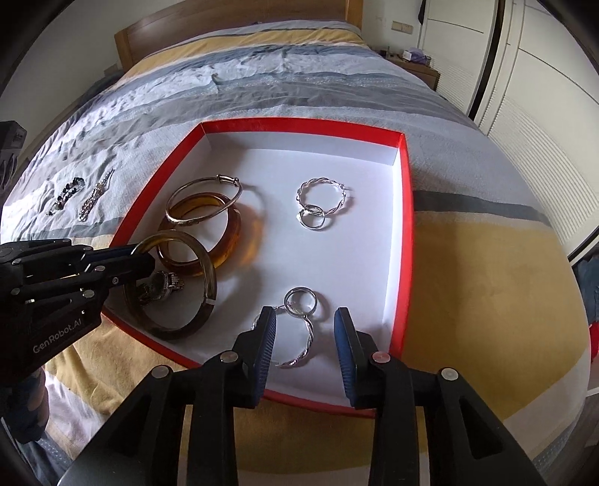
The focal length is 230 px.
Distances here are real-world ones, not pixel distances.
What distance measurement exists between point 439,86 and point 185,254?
1.76m

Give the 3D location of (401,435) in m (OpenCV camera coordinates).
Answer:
(0.025, 0.046, 0.041)

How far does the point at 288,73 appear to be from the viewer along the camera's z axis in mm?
406

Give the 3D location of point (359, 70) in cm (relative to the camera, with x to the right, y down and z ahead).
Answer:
(14.1, -47.2, 43.8)

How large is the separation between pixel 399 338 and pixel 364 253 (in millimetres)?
74

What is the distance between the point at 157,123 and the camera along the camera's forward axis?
298 millimetres

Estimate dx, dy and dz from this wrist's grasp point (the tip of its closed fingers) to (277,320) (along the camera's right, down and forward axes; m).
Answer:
(-0.018, 0.004, 0.010)

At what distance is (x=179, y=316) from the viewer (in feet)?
0.46

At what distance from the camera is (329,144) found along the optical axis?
19.7cm

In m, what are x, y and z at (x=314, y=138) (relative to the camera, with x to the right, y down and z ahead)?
(0.009, -0.108, 0.195)

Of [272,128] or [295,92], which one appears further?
[295,92]

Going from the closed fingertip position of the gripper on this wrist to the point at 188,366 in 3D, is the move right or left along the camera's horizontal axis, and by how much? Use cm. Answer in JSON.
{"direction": "left", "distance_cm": 6.0}

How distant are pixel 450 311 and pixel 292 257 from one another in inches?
4.61

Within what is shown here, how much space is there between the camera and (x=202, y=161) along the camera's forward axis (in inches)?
8.33

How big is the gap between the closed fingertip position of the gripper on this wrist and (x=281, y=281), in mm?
33

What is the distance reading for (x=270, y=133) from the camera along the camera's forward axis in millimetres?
200

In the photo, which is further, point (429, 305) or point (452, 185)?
point (452, 185)

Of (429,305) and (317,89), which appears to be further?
(317,89)

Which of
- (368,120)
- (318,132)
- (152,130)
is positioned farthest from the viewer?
(152,130)

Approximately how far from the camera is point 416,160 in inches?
8.27

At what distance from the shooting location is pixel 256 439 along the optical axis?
3.86 inches

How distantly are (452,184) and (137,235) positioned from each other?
0.30 m

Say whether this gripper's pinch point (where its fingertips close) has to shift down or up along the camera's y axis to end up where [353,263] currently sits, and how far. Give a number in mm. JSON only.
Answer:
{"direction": "up", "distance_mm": 30}

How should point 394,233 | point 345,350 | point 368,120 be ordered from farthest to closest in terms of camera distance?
point 368,120
point 394,233
point 345,350

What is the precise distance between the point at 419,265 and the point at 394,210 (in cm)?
5.1

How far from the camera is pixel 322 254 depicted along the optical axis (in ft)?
0.52
